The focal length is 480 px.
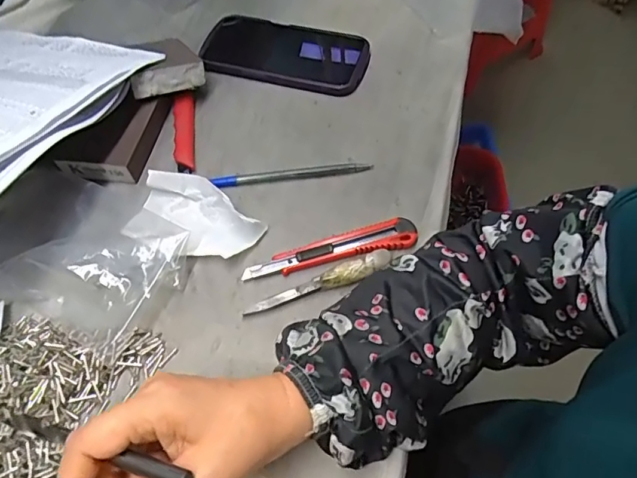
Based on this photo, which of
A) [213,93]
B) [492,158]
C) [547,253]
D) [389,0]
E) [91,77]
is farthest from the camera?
[492,158]

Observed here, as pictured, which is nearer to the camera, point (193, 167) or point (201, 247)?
point (201, 247)

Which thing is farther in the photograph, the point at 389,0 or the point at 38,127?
the point at 389,0

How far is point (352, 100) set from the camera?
1.527 feet

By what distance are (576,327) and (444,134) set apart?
22.6 centimetres

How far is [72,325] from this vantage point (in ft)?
1.195

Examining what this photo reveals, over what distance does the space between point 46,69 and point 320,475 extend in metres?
0.397

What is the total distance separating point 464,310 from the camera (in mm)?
290

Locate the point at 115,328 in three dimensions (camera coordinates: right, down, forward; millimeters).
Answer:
(-153, 67, 360)

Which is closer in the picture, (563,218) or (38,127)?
(563,218)

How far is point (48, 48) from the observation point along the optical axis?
460 millimetres

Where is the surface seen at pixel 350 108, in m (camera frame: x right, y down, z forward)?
(0.031, -0.126, 0.462)

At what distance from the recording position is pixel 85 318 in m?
0.363

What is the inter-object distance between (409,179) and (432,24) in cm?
19.5

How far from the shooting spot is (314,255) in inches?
14.66

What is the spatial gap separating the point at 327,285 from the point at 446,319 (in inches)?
3.94

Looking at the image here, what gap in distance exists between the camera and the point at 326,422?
0.876ft

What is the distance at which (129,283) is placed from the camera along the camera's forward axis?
1.164ft

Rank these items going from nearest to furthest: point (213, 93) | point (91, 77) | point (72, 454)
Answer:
point (72, 454), point (91, 77), point (213, 93)

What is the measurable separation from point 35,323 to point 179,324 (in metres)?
0.109

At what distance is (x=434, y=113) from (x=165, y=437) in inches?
14.11

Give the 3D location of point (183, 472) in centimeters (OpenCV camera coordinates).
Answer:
(-6.1, 10.6, 21.8)

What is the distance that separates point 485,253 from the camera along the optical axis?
0.980 feet
